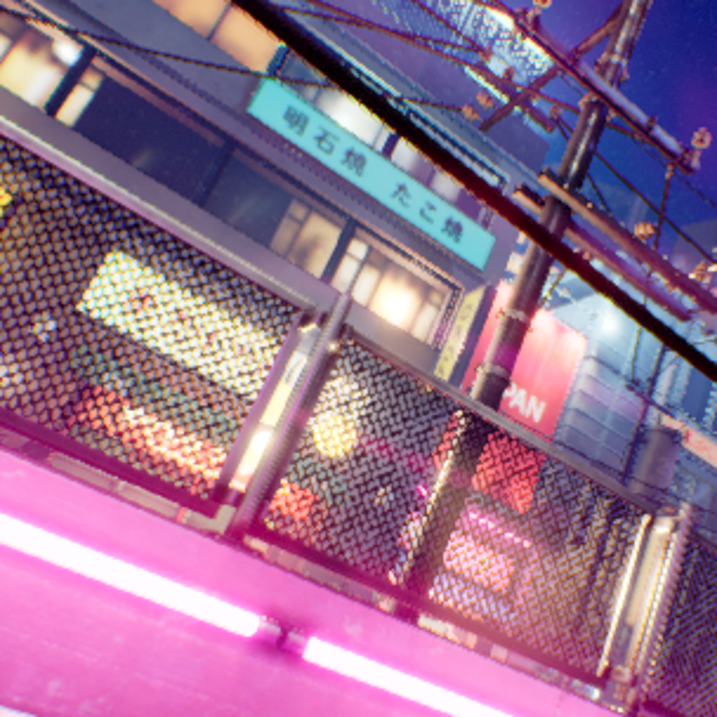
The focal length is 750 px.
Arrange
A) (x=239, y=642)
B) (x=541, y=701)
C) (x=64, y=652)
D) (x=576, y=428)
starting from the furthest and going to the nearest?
(x=576, y=428)
(x=541, y=701)
(x=239, y=642)
(x=64, y=652)

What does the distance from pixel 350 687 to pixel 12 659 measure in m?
1.28

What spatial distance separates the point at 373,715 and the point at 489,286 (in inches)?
514

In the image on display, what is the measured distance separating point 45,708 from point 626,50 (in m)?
5.71

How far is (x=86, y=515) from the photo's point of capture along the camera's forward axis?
285cm

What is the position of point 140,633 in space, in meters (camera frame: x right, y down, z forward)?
(-0.80, 1.03, 2.84)

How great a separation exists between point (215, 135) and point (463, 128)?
5445mm

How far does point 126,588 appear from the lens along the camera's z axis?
2.85m

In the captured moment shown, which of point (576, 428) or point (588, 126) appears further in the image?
point (576, 428)

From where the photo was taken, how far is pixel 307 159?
50.3ft

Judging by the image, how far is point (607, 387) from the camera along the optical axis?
19175mm

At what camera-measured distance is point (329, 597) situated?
3.14m

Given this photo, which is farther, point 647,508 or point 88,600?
point 647,508

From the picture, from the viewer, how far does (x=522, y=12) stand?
17.4 feet

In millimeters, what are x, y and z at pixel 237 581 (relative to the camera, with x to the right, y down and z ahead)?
(-469, 896, 3008)

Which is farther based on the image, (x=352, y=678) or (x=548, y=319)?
(x=548, y=319)

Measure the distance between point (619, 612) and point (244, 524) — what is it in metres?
2.42

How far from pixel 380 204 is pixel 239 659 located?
13.5 metres

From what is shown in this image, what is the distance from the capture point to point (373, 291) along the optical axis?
16.1 metres

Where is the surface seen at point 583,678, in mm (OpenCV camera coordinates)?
(1311, 1855, 4139)

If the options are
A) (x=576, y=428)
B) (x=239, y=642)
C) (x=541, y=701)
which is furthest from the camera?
(x=576, y=428)

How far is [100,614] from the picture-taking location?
9.20 feet

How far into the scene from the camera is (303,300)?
3.86 meters
